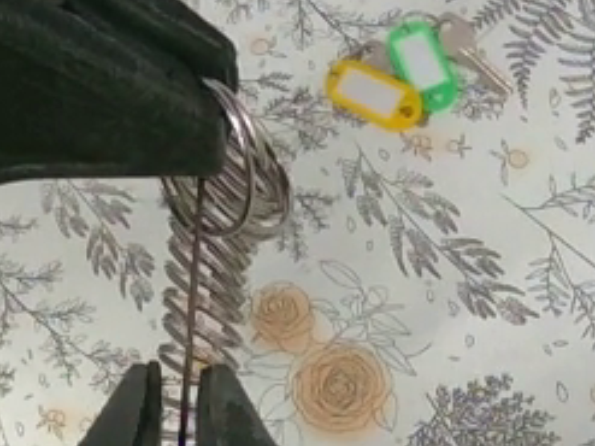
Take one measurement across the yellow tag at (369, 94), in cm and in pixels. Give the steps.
Real size ~ 4.9 cm
Edge pixels: (328, 74), (421, 120)
Apparent size = sqrt((421 - 328)**2 + (120 - 74)**2) = 104 px
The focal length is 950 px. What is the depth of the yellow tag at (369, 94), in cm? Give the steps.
Distance = focal length * real size / apparent size = 950 * 4.9 / 104 = 44.8 cm
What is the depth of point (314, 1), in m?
0.465
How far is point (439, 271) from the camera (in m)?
0.396
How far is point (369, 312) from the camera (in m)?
0.397
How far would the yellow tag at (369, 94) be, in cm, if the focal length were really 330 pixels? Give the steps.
Distance = focal length * real size / apparent size = 330 * 4.9 / 104 = 15.5 cm
